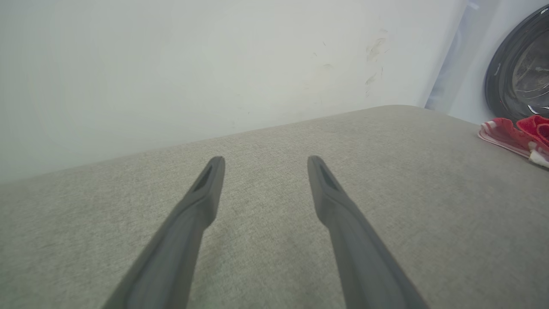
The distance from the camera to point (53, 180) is 20.3 cm.
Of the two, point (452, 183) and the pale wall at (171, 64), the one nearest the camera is point (452, 183).
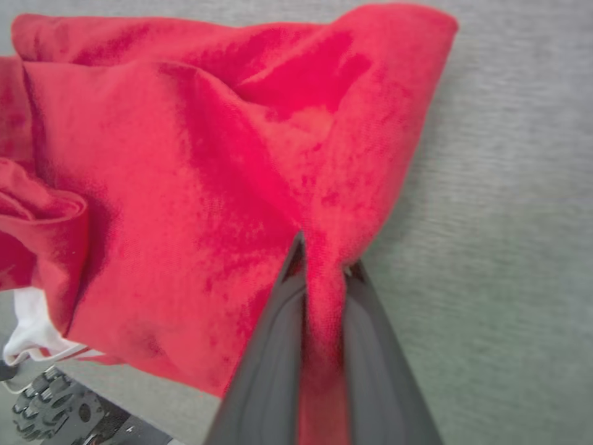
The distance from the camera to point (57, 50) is 18.1 cm.
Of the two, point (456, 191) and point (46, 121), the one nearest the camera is point (456, 191).
